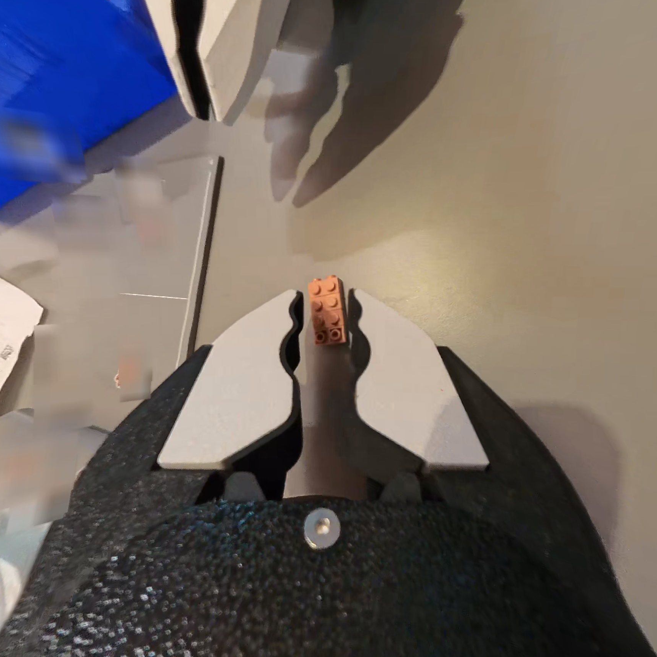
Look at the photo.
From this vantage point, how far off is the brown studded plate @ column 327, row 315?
5.9 in
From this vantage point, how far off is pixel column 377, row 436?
2.7 in
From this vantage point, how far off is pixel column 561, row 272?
4.8 in
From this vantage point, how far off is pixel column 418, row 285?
5.5 in
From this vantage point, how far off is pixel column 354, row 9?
6.6 in
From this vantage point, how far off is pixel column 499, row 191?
5.2 in
